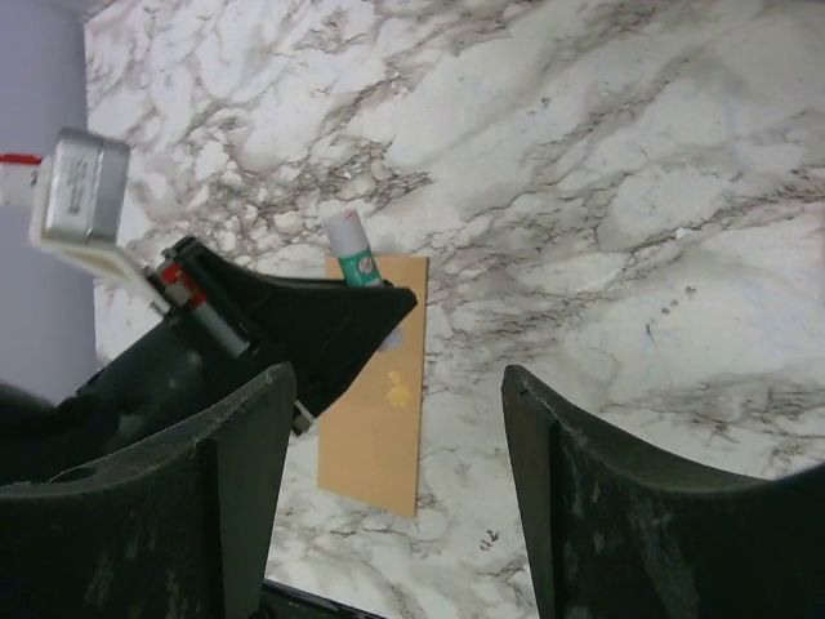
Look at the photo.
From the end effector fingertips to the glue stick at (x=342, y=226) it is 13.7 centimetres.
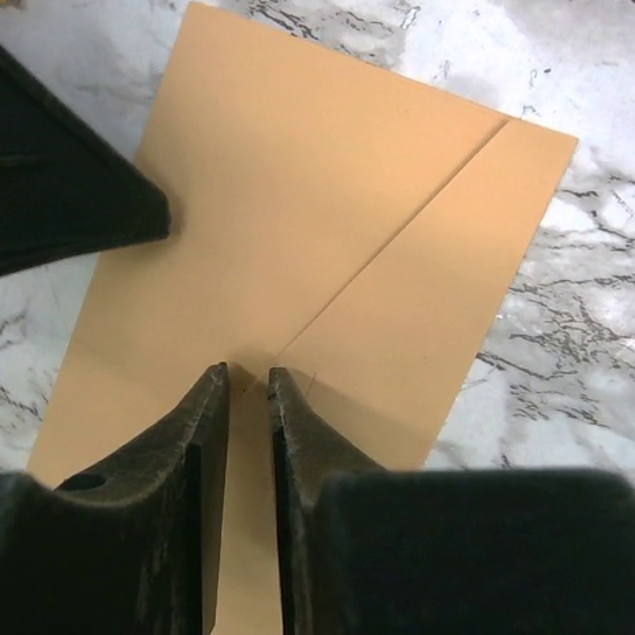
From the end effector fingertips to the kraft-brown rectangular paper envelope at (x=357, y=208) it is 5.6 centimetres.
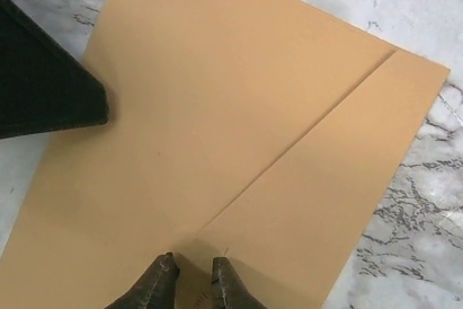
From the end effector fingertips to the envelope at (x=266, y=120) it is 5.5 centimetres.
